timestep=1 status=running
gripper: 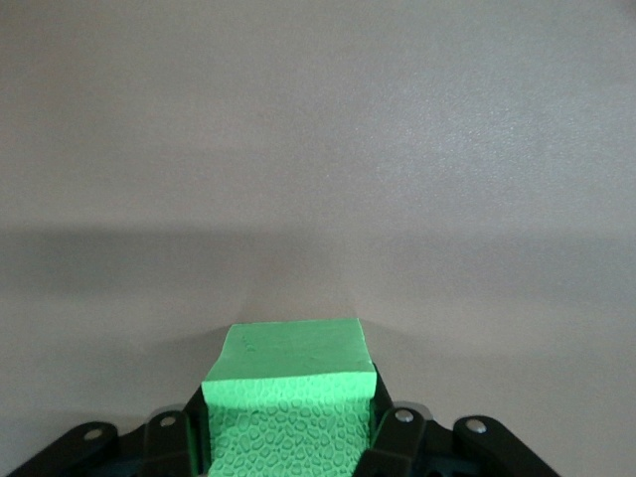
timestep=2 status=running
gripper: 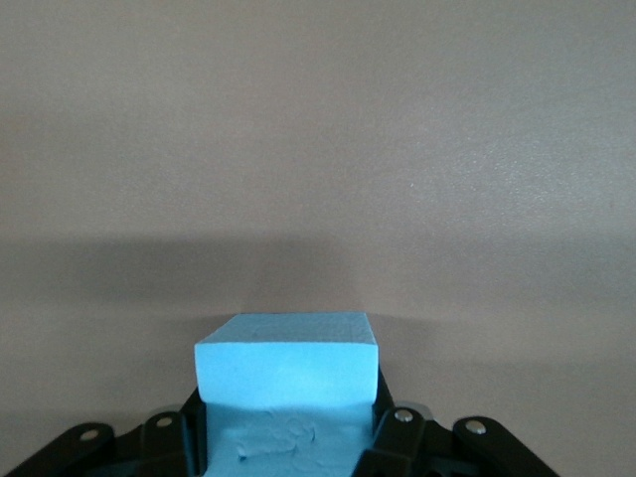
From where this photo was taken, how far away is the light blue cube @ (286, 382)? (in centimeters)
12.2 cm
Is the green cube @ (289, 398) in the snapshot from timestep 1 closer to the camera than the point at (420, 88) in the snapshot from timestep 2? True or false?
true
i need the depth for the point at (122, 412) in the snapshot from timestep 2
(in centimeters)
18.6 cm
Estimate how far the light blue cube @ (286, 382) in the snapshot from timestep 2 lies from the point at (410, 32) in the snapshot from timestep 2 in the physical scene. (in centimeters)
15.5 cm
